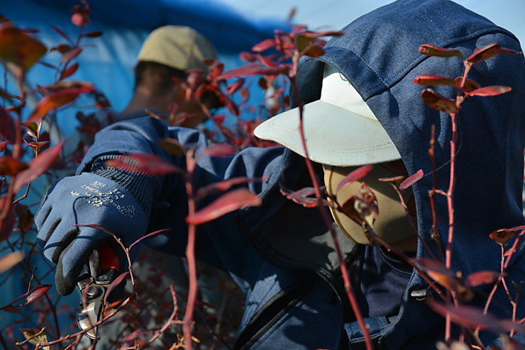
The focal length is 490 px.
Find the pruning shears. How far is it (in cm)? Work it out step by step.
Location: (96, 290)
Opposite edges: (84, 334), (108, 244)
Size in the image = √((108 − 84)² + (334 − 244)²) = 93 px
Actual size ≈ 10.1 cm
Distance from the camera = focal length × actual size ÷ size in the image = 490 × 10.1 ÷ 93 = 53.2 cm
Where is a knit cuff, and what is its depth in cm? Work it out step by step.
Location: (130, 181)
Opposite edges: (94, 160), (157, 198)
Size in the image = √((157 − 94)² + (198 − 160)²) = 74 px
Actual size ≈ 9.7 cm
Distance from the camera = focal length × actual size ÷ size in the image = 490 × 9.7 ÷ 74 = 64.2 cm
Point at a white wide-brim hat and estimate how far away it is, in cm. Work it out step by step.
Location: (333, 127)
Opposite edges: (260, 124), (391, 139)
Size in the image = √((391 − 260)² + (139 − 124)²) = 132 px
Actual size ≈ 16.3 cm
Distance from the camera = focal length × actual size ÷ size in the image = 490 × 16.3 ÷ 132 = 60.5 cm
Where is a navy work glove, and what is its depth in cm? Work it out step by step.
Location: (86, 211)
Opposite edges: (45, 255), (128, 193)
Size in the image = √((128 − 45)² + (255 − 193)²) = 104 px
Actual size ≈ 12.0 cm
Distance from the camera = focal length × actual size ÷ size in the image = 490 × 12.0 ÷ 104 = 56.5 cm
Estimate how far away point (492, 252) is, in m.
0.651
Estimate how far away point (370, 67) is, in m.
0.585
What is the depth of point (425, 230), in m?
0.576
